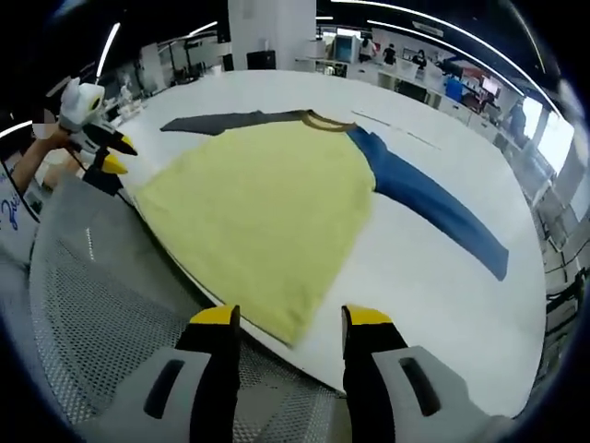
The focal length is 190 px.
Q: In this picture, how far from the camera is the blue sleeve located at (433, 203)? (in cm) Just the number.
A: 26.4
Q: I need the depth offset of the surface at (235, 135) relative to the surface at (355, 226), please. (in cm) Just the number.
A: 15.4
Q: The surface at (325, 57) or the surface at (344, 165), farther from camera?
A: surface at (325, 57)
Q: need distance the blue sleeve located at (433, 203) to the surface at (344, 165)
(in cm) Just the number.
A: 17.1
